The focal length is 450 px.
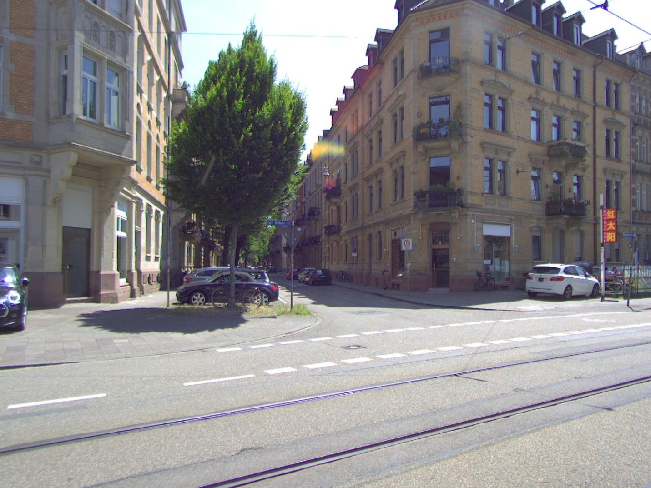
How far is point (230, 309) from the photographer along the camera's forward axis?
12929mm

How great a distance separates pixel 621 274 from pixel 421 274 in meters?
9.65

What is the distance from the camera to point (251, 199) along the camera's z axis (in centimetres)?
1468

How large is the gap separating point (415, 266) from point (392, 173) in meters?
7.05

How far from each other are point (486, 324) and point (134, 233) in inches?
696

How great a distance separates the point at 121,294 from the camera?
17.4 metres

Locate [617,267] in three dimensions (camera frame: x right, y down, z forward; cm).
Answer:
(1421, 110, 2244)

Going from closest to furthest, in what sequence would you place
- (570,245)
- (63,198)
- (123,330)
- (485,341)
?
(485,341)
(123,330)
(63,198)
(570,245)

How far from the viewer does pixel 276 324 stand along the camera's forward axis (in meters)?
10.7

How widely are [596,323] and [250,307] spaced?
29.5 feet

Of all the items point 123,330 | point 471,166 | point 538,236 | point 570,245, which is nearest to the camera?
point 123,330

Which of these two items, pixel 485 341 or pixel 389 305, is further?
pixel 389 305

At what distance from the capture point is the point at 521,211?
28.3 m

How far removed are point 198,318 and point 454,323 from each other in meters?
6.21

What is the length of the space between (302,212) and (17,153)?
4994 centimetres

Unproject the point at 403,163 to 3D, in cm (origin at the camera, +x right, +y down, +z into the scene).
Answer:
(466, -462, 2719)

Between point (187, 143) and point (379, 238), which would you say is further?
point (379, 238)

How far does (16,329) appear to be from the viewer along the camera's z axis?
8.74m

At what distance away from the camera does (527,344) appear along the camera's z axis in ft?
26.0

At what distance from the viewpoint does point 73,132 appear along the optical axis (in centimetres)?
1417

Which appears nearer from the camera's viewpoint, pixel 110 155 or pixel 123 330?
pixel 123 330

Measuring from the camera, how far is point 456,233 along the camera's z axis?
2527cm

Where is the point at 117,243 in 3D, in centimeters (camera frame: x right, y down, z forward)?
(-931, -2, 1960)
